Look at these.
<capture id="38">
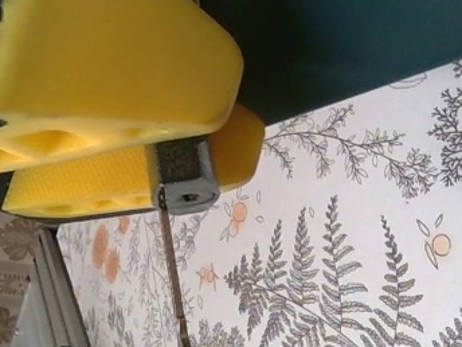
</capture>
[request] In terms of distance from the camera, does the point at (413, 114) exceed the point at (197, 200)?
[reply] yes
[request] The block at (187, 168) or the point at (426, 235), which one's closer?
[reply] block at (187, 168)
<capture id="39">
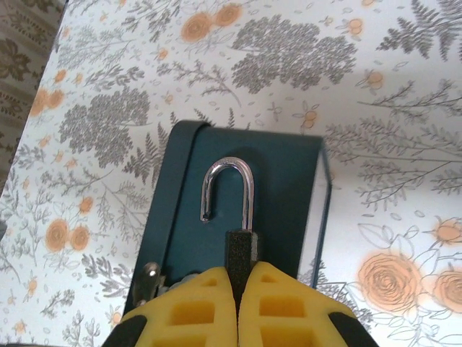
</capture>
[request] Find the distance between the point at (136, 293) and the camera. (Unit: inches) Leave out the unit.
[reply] 4.9
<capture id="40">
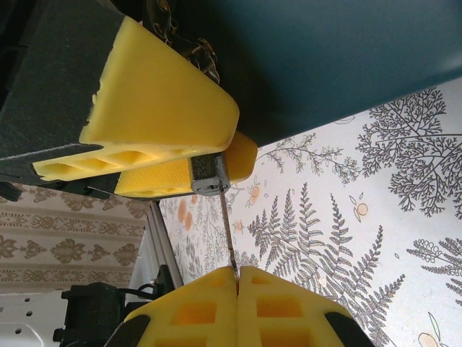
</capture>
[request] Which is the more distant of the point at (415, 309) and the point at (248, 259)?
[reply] point at (248, 259)
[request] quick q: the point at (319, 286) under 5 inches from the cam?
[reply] no
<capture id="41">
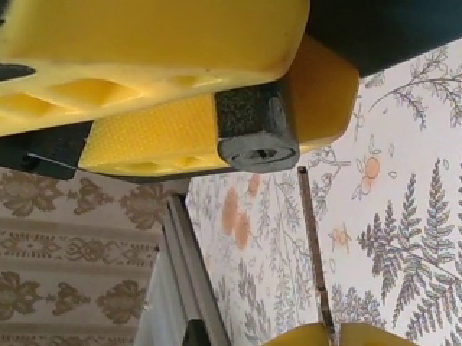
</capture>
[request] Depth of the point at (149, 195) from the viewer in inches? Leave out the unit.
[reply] 28.0
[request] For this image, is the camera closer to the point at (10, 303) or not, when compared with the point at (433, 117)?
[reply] no
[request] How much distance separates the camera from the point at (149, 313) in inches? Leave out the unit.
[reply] 28.6
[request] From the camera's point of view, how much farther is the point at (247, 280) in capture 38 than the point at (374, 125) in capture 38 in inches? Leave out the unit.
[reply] 2.1
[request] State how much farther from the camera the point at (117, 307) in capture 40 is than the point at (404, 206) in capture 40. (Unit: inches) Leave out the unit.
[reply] 8.8
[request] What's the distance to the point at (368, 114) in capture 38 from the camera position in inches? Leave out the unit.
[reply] 8.9
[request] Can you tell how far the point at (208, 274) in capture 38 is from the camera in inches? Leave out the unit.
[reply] 12.1
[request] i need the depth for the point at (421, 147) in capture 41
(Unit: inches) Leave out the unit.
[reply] 9.6
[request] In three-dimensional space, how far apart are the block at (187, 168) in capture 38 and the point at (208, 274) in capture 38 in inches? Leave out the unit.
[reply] 8.6
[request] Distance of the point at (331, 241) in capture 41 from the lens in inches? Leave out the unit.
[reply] 12.3
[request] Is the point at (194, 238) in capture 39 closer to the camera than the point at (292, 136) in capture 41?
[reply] no
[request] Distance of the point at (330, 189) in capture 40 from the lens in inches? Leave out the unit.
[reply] 8.0
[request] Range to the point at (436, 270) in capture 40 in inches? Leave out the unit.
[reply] 5.3
